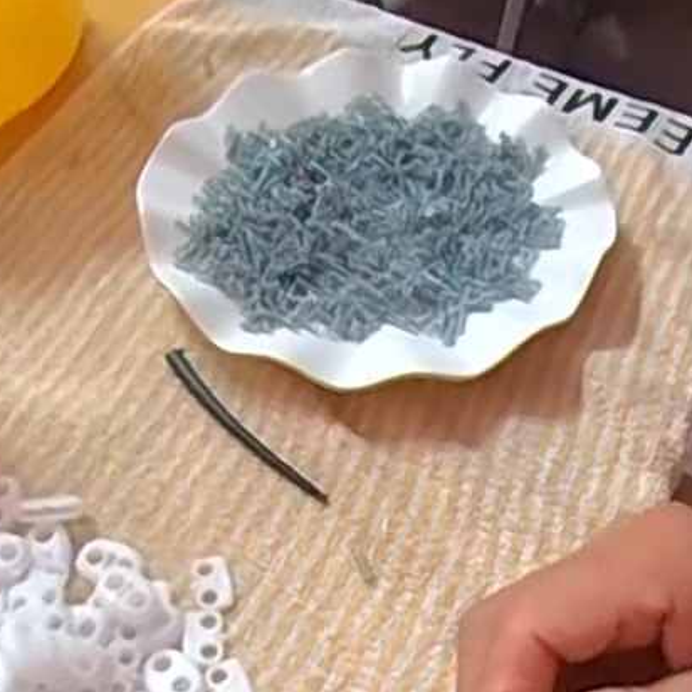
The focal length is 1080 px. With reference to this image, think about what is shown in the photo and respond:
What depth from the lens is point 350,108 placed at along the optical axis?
0.489m

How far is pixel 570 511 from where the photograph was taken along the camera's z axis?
0.374 m

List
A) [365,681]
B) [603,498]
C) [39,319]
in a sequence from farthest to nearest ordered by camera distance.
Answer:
[39,319] → [603,498] → [365,681]

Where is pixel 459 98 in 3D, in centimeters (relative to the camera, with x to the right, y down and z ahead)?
(5.1, -11.2, 48.6)

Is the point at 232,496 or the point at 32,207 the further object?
the point at 32,207

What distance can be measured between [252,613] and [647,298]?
0.199 m

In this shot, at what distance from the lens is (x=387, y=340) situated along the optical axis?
409 mm

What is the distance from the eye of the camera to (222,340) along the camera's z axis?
40.1cm

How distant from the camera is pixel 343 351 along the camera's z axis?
0.402 meters

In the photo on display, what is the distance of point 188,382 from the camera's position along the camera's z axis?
41.1cm

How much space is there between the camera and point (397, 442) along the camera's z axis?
1.297ft

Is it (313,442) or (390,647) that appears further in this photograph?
(313,442)

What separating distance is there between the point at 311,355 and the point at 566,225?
0.123 meters

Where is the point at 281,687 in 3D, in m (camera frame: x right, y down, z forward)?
(-0.020, 0.106, 0.341)

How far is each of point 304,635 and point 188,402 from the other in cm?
10.2

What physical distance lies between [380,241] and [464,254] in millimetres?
35

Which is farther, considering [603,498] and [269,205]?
[269,205]

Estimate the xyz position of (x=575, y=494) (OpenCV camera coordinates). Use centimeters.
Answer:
(8.0, 5.2, 37.7)

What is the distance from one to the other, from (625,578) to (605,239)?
196 millimetres

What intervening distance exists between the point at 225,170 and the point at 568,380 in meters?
0.168

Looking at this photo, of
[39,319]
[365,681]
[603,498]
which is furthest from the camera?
[39,319]

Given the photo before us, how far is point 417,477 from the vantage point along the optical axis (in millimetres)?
384

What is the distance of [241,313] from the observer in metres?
0.409
